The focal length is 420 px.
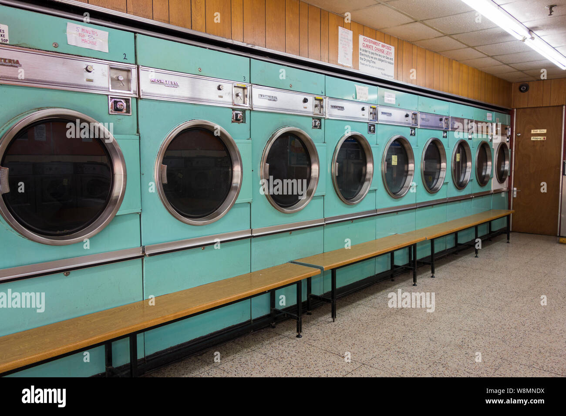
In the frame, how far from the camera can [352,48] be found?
491 cm

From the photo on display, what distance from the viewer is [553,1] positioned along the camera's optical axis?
444 cm

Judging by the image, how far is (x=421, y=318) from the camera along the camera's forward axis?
4.21 m

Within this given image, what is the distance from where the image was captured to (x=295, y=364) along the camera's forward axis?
323 centimetres

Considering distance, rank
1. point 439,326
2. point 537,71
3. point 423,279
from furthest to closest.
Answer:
1. point 537,71
2. point 423,279
3. point 439,326

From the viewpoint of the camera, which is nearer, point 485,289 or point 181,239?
point 181,239

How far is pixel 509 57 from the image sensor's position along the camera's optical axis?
6.81m

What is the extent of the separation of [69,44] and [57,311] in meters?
1.70

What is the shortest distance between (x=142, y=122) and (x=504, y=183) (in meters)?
8.54

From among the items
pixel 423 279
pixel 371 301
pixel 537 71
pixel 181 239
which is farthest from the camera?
pixel 537 71

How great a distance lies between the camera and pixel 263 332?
12.7ft

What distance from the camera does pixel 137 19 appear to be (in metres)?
2.93

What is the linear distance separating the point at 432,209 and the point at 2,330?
19.2 ft

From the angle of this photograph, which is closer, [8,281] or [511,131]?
[8,281]

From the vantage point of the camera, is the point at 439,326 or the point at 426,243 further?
the point at 426,243

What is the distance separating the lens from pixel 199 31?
3.34m

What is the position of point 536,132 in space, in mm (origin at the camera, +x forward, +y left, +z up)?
(8875, -5412, 1603)

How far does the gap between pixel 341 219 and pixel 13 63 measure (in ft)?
11.4

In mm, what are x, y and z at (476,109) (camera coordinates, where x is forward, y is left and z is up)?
(7750, -3598, 1830)

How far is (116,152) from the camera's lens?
2875mm

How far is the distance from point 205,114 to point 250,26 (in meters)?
1.00
